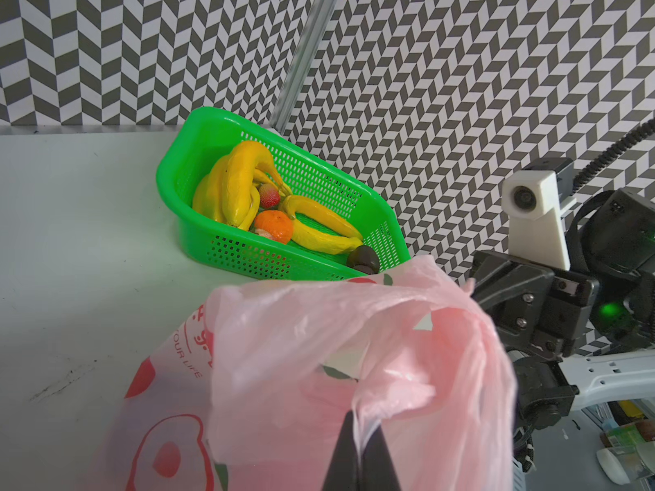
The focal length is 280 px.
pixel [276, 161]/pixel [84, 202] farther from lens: Pixel [276, 161].
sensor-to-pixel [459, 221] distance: 26.2 inches.
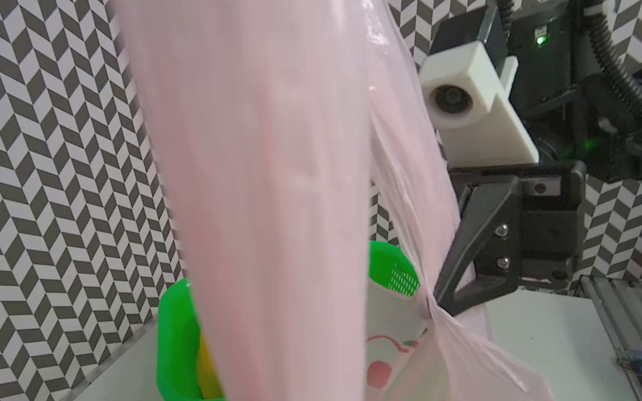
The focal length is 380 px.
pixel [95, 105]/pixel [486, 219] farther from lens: Pixel [95, 105].
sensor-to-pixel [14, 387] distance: 16.9 inches.
